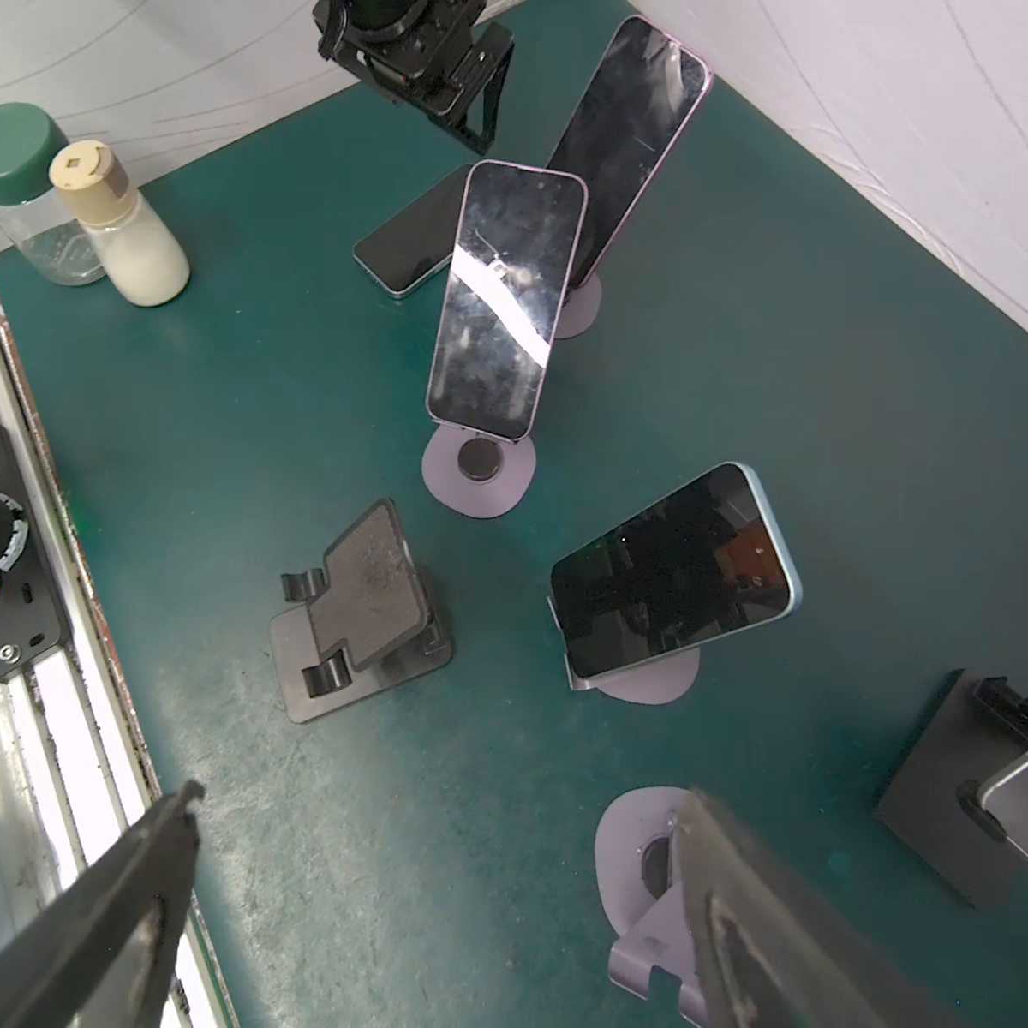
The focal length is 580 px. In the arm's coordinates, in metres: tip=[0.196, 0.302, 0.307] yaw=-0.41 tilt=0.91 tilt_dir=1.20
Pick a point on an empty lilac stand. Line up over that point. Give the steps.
Empty lilac stand: pixel (638, 855)
Spot straight below the gripper: (456, 796)
Gap right in the picture ≈ 0.107 m
Gap up in the picture ≈ -0.030 m
Picture right, in the arm's axes = (cos(yaw), sin(yaw)) = (cos(-0.41), sin(-0.41)) = (0.917, -0.399)
Picture up, in the arm's axes = (-sin(yaw), cos(yaw)) = (0.399, 0.917)
Move = gap right * picture right + gap up * picture up = 0.107 * (0.917, -0.399) + (-0.030) * (0.399, 0.917) = (0.086, -0.070) m
Goal = tip + move = (0.196, 0.302) + (0.086, -0.070) = (0.282, 0.232) m
Distance to move = sqrt(0.086^2 + (-0.070)^2) = 0.111 m
Lined up to begin with (within 0.02 m)? 0.111 >= 0.02, so no
